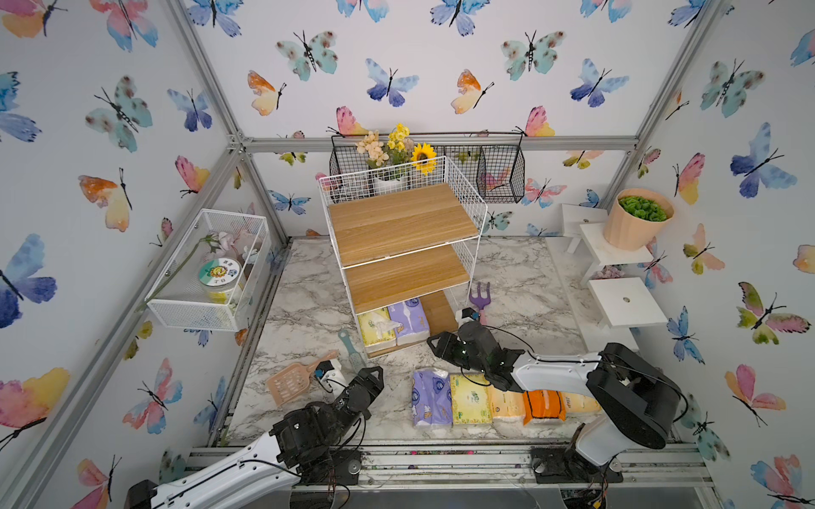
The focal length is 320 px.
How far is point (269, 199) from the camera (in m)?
1.112
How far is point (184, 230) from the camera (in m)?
0.694
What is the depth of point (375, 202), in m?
0.745
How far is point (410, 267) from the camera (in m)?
0.820
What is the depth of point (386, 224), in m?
0.686
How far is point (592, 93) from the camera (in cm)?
86.7
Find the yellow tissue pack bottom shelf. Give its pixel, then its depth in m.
(377, 326), 0.909 m
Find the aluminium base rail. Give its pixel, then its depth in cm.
(509, 468), 75.8 cm
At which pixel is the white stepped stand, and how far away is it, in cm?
(601, 314), 85.4 cm
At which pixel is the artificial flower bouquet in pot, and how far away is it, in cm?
(391, 156), 86.9 cm
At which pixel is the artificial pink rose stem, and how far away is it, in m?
(242, 244), 0.800 m
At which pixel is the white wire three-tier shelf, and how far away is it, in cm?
(408, 232), 67.2 cm
